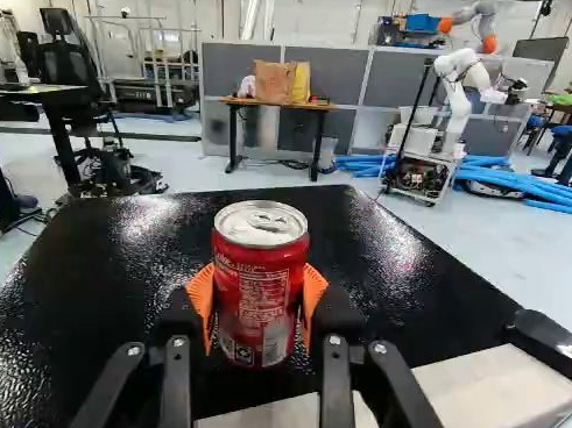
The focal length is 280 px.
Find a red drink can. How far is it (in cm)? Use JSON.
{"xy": [261, 275], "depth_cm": 14.5}
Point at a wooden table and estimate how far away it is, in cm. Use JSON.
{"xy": [305, 105], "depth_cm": 237.2}
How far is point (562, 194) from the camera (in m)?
2.49
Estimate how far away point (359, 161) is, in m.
3.03
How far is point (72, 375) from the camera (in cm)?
18.3
